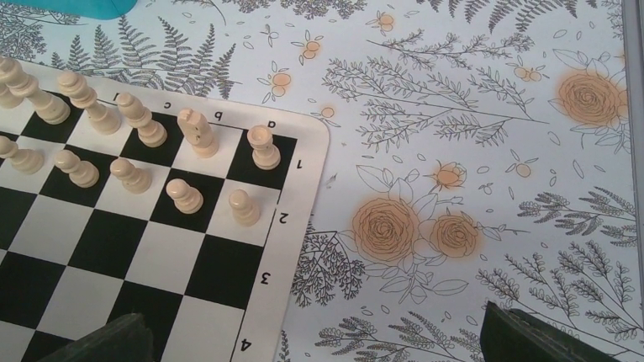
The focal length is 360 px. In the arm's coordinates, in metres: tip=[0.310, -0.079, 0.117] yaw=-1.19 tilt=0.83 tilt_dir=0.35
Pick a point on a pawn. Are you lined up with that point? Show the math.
Pawn: at (25, 157)
Going straight down, the gripper lands at: (320, 344)
Offset right in the image: about -0.187 m
Offset up in the image: about 0.109 m
Image right, in the arm's axes = (cos(yaw), sin(yaw)) = (cos(-1.19), sin(-1.19)) = (0.372, -0.928)
Image up, in the arm's axes = (-sin(yaw), cos(yaw)) = (0.928, 0.372)
Move = offset right * image right + offset up * image up = -0.187 * (0.372, -0.928) + 0.109 * (0.928, 0.372) = (0.032, 0.214) m
Goal = tip + move = (0.310, -0.079) + (0.032, 0.214) = (0.342, 0.135) m
Distance to move = sqrt(0.032^2 + 0.214^2) = 0.216 m
Lined up (within 0.02 m)? 0.216 >= 0.02, so no
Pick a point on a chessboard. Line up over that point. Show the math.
Chessboard: at (80, 256)
Going straight down, the gripper lands at: (320, 344)
Offset right in the image: about -0.143 m
Offset up in the image: about 0.047 m
Image right, in the arm's axes = (cos(yaw), sin(yaw)) = (cos(-1.19), sin(-1.19)) = (0.372, -0.928)
Image up, in the arm's axes = (-sin(yaw), cos(yaw)) = (0.928, 0.372)
Move = offset right * image right + offset up * image up = -0.143 * (0.372, -0.928) + 0.047 * (0.928, 0.372) = (-0.010, 0.150) m
Goal = tip + move = (0.310, -0.079) + (-0.010, 0.150) = (0.300, 0.071) m
Distance to move = sqrt((-0.010)^2 + 0.150^2) = 0.150 m
Lined up to begin with (within 0.02 m)? 0.150 >= 0.02, so no
